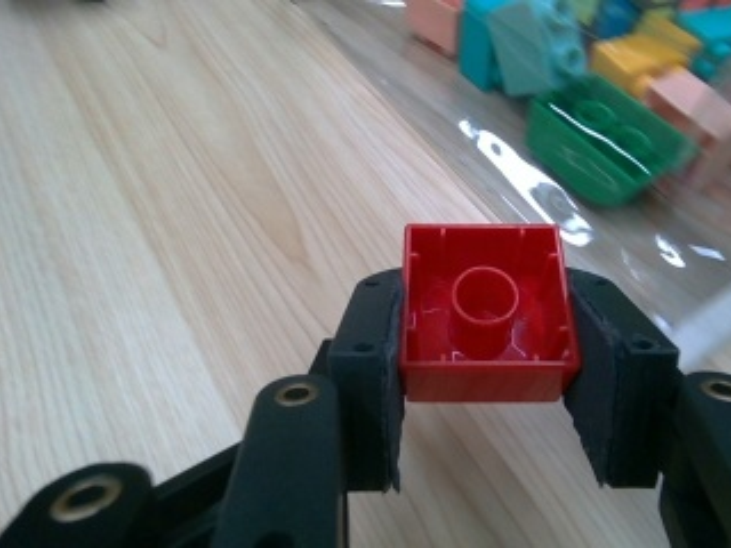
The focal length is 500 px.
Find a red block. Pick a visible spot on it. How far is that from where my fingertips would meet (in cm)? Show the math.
Where the fingertips would meet: pixel (479, 312), depth ≈ 11.2 cm
Red block: pixel (489, 348), depth ≈ 9.1 cm
Forward = object depth − fingertip depth = 9.1 − 11.2 = -2.1 cm
Right of the fingertips ≈ 0.0 cm
Down from the fingertips ≈ 0.5 cm
Distance = √(forward² + right² + down²) = √((-2.1)² + 0.0² + 0.5²) = 2.2 cm
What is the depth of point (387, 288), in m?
0.090
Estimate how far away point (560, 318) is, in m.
0.089
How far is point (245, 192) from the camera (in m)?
0.175
